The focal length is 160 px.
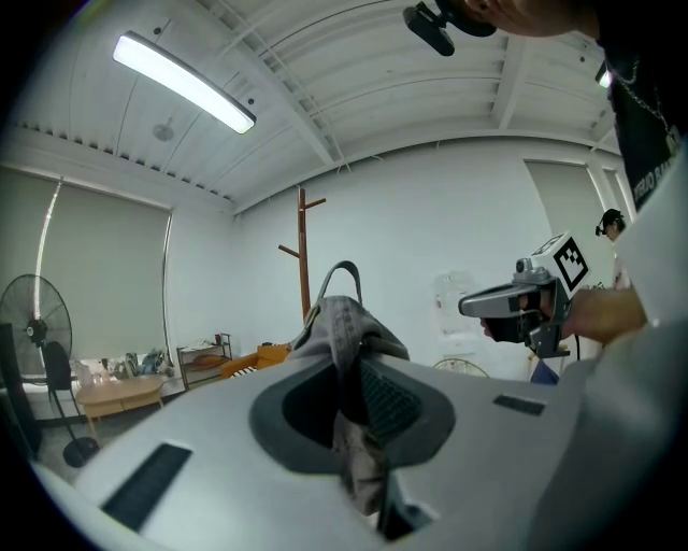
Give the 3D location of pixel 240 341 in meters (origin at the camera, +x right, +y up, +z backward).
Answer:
(-1.626, -1.034, -2.171)

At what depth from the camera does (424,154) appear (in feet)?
4.744

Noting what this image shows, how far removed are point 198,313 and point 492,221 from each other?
140.31 inches

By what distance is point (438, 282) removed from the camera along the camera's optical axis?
47.37 inches

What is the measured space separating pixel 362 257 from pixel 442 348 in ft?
3.488

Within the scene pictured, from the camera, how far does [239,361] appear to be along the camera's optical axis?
1595 millimetres

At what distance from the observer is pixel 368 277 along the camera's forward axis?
1.566 m

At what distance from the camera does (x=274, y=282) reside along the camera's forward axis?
2.021 m

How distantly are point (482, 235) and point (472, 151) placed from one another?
100.5 cm

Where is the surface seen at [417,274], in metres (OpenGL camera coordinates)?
(0.657, 0.004, -1.392)

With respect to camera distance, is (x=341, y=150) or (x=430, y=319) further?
(x=341, y=150)

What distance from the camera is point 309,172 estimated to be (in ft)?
5.787

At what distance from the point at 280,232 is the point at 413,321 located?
193.1cm

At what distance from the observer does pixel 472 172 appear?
1.233 meters

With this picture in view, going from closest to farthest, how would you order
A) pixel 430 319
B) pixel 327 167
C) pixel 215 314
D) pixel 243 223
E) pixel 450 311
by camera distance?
1. pixel 450 311
2. pixel 430 319
3. pixel 327 167
4. pixel 215 314
5. pixel 243 223

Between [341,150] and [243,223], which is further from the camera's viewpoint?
[243,223]

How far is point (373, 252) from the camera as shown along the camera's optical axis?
157.1 centimetres

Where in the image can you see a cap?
(346,319)
